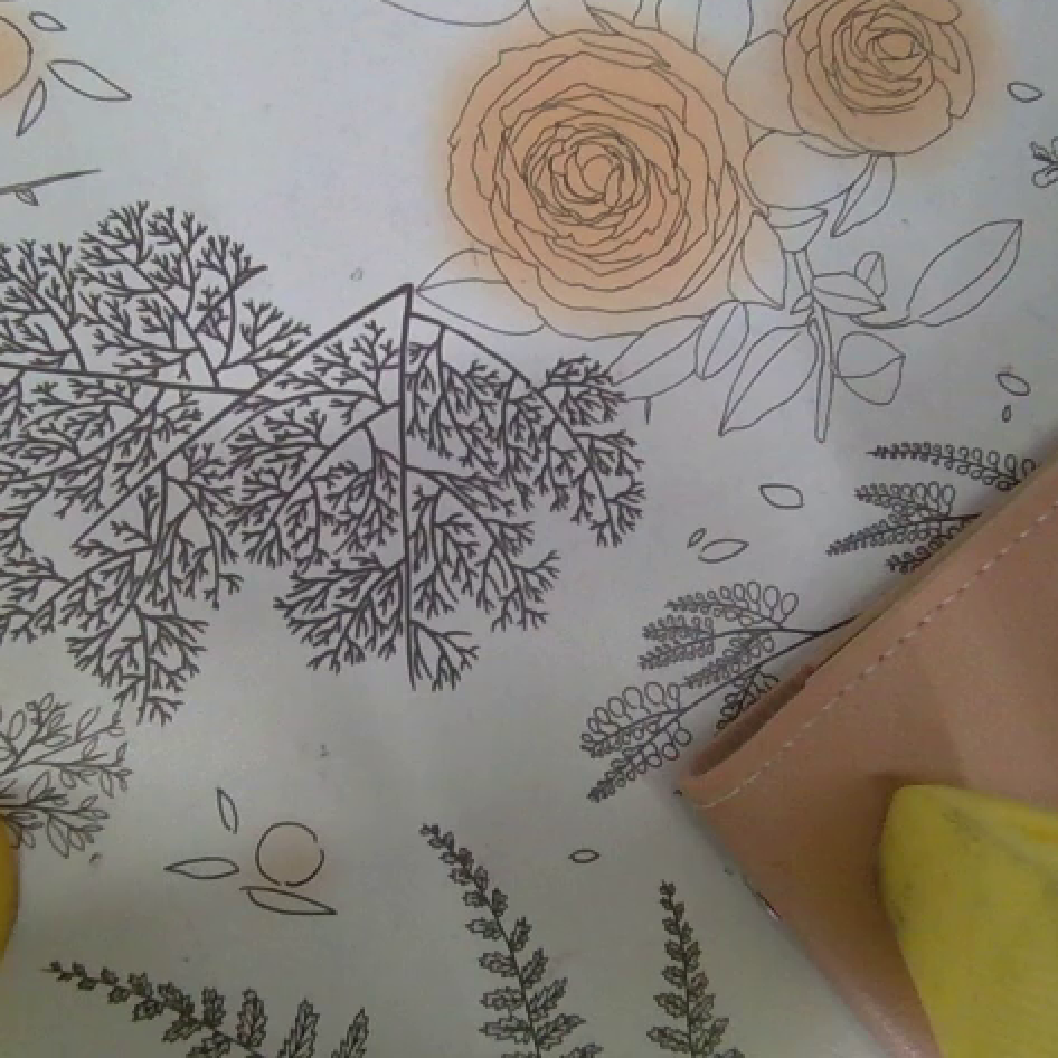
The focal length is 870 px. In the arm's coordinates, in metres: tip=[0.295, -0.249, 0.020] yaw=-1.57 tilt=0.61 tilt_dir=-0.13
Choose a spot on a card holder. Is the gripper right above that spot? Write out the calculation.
Card holder: at (989, 678)
Where the gripper would land: (439, 831)
Gap right in the picture: about 0.059 m
Gap up in the picture: about 0.016 m
Picture right, in the arm's axes = (cos(yaw), sin(yaw)) = (cos(-1.57), sin(-1.57)) = (0.001, -1.000)
Picture up, in the arm's axes = (-sin(yaw), cos(yaw)) = (1.000, 0.001)
Move = gap right * picture right + gap up * picture up = 0.059 * (0.001, -1.000) + 0.016 * (1.000, 0.001) = (0.016, -0.059) m
Target = tip + move = (0.295, -0.249) + (0.016, -0.059) = (0.311, -0.308) m
Distance to move = sqrt(0.016^2 + (-0.059)^2) = 0.061 m
Lined up (within 0.02 m)? 0.061 >= 0.02, so no
